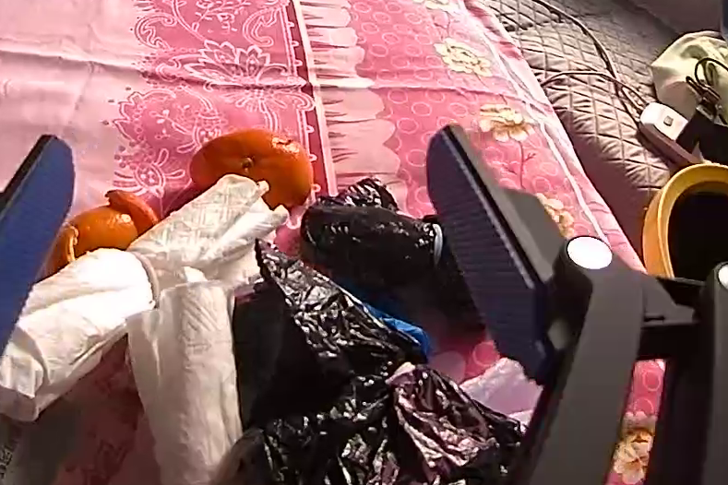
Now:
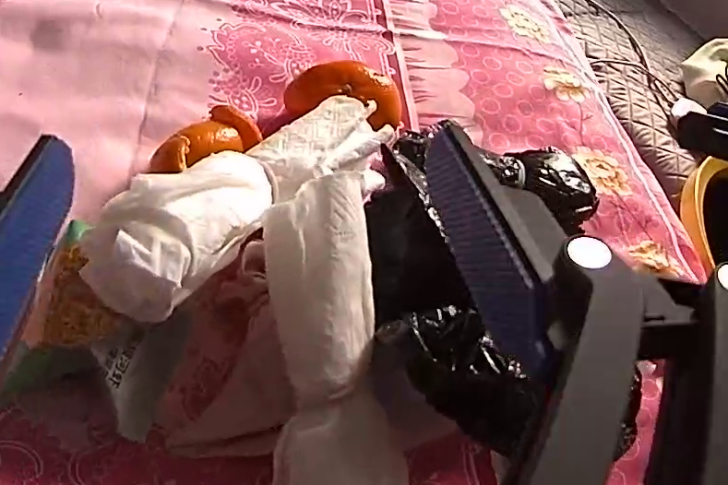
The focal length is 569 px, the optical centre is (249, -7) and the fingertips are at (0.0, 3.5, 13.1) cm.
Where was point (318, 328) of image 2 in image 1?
[175, 437]
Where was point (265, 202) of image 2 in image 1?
[139, 301]
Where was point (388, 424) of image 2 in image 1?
out of view
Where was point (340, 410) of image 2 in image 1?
out of view
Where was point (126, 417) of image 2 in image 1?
out of view
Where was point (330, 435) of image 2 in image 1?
out of view
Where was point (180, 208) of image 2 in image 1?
[31, 323]
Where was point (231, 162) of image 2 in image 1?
[99, 264]
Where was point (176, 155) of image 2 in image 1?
[66, 247]
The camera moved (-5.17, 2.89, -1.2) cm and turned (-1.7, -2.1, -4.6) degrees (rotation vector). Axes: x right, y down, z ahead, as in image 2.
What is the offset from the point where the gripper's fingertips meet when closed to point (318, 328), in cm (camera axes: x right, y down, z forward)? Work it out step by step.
In image 1: (175, 437)
Lens distortion: too large to triangulate
Depth ≈ 15.7 cm
Right of the camera ≈ 2.2 cm
Down from the camera ≈ 10.6 cm
From the fingertips = (right, down, depth) − fingertips = (2.2, 10.6, 15.7) − (0.0, 3.5, 13.1) = (2.2, 7.1, 2.6) cm
Would the fingertips close on that exact spot? no
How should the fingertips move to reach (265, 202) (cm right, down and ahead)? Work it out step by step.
In image 1: (139, 301)
Lens distortion: too large to triangulate
Depth ≈ 21.0 cm
Right of the camera ≈ 0.6 cm
Down from the camera ≈ 8.1 cm
From the fingertips = (right, down, depth) − fingertips = (0.6, 8.1, 21.0) − (0.0, 3.5, 13.1) = (0.6, 4.6, 7.9) cm
Would the fingertips close on that exact spot? no
